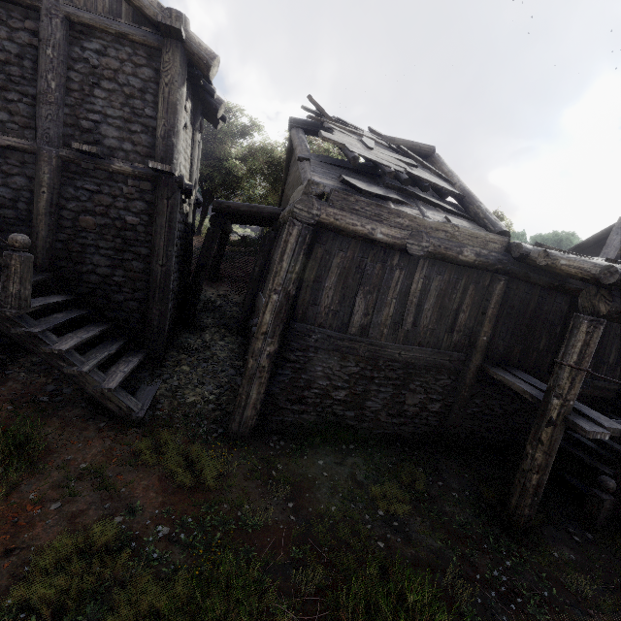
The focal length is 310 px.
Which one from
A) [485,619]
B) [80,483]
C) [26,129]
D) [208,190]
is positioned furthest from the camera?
[208,190]

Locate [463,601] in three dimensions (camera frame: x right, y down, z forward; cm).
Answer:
(205, 390, 417)

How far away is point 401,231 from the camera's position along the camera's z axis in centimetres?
667

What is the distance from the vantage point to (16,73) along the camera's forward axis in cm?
665

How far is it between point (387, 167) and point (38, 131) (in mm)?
7871

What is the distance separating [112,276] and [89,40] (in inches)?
203

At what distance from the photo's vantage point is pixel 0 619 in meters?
3.04

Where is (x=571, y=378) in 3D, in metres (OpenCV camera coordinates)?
(4.55, 1.19, 5.40)

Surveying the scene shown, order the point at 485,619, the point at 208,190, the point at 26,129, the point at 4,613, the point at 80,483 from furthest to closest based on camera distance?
the point at 208,190 > the point at 26,129 > the point at 80,483 > the point at 485,619 > the point at 4,613

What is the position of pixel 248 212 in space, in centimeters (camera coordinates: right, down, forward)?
(-207, -331, 1044)

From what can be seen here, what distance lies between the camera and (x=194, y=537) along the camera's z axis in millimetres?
4266

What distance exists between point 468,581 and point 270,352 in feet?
15.6

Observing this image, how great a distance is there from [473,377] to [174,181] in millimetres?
8663

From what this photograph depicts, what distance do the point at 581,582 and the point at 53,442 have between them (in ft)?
29.1

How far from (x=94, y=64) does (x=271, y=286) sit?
6.33m

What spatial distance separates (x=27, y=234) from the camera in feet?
23.5

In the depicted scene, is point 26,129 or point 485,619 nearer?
point 485,619

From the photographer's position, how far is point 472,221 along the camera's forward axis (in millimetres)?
7977

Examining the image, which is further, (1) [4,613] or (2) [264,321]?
(2) [264,321]

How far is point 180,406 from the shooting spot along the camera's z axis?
6.95m

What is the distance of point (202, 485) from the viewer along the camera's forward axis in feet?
17.2

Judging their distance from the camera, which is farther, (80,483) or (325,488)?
(325,488)

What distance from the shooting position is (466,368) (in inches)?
298
